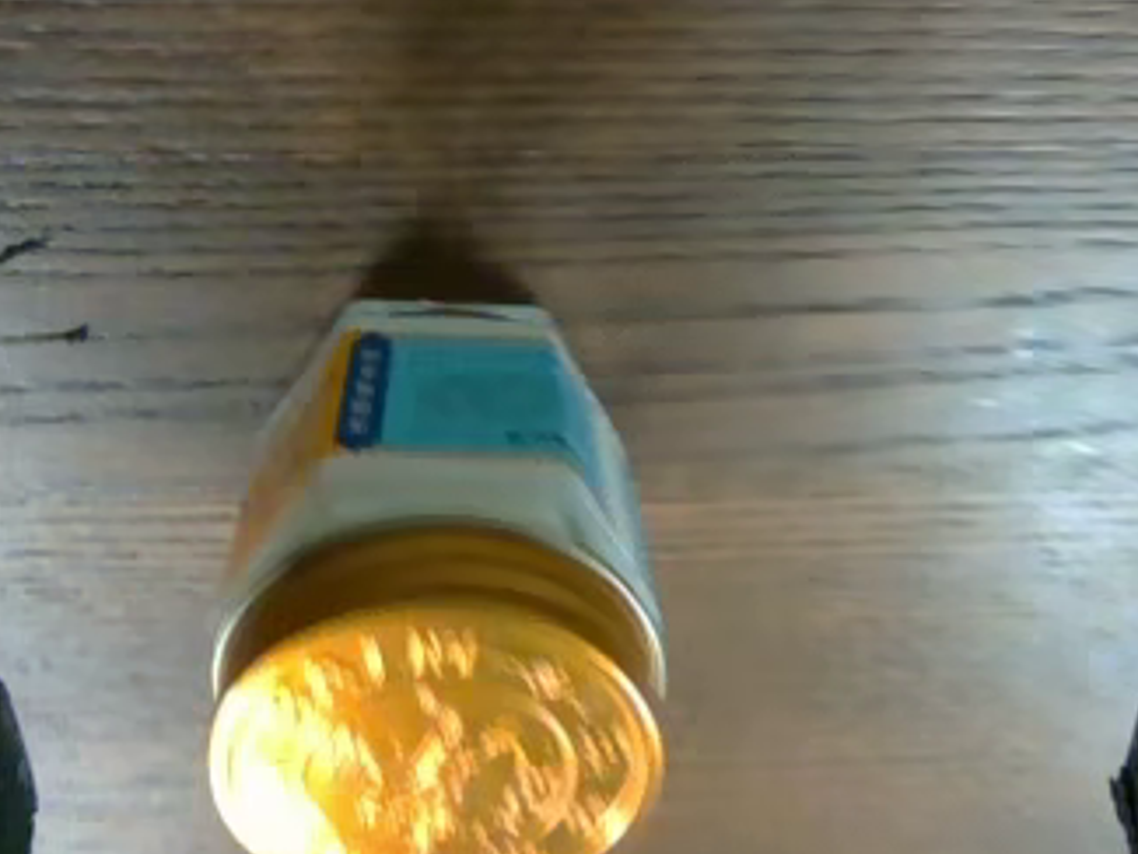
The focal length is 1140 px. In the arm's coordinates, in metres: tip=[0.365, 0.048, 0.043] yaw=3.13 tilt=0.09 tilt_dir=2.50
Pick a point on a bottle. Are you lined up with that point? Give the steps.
Bottle: pixel (439, 617)
Where the gripper would land: (577, 737)
Gap right in the picture ≈ -0.011 m
Gap up in the picture ≈ 0.012 m
Picture right, in the arm's axes = (cos(yaw), sin(yaw)) = (cos(3.13), sin(3.13)) = (-1.000, 0.012)
Picture up, in the arm's axes = (-sin(yaw), cos(yaw)) = (-0.012, -1.000)
Move = gap right × picture right + gap up × picture up = -0.011 × (-1.000, 0.012) + 0.012 × (-0.012, -1.000) = (0.011, -0.012) m
Goal = tip + move = (0.365, 0.048) + (0.011, -0.012) = (0.376, 0.036) m
Distance to move = √(0.011² + (-0.012)²) = 0.016 m
Lined up (within 0.02 m)? 0.016 < 0.02, so yes
